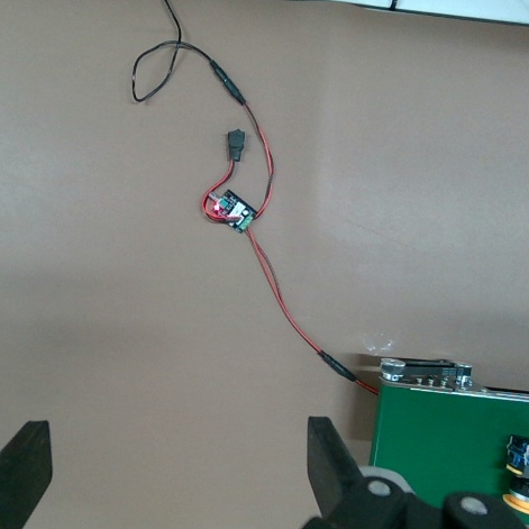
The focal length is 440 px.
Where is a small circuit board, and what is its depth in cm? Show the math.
Pixel: (231, 206)
Endpoints: (219, 199), (250, 224)
Apparent span = sqrt((250 - 219)^2 + (224 - 199)^2) = 40 px
Actual span ≈ 5.0 cm
Distance from the camera = focal length * actual span / apparent span = 440 * 5.0 / 40 = 55.0 cm
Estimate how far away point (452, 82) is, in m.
0.550
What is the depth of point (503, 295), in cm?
56.7
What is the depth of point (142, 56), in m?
0.553
